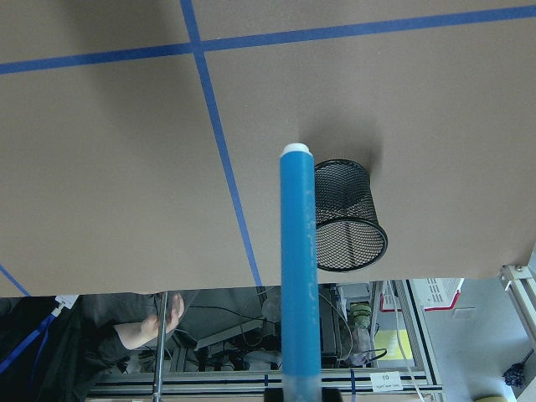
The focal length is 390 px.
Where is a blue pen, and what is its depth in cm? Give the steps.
Location: (300, 330)
Edges: (281, 273), (316, 272)
Apparent size = sqrt((316 - 281)**2 + (273 - 272)**2) = 35 px
Actual size ~ 1.3 cm
Distance = focal length * actual size / apparent size = 390 * 1.3 / 35 = 14.5 cm
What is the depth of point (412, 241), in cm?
54.9
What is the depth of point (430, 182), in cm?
46.8
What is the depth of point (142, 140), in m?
0.434
